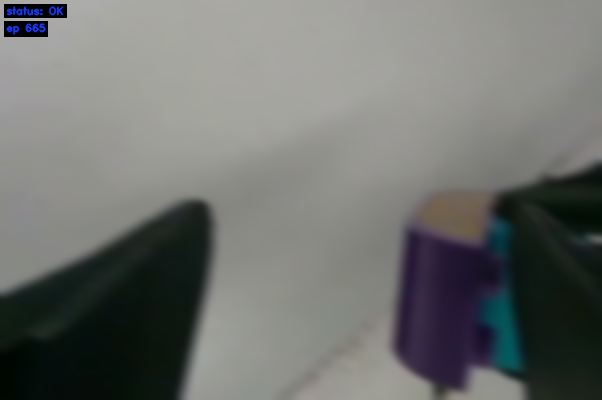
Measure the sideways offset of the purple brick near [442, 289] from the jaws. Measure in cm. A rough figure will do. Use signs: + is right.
+2
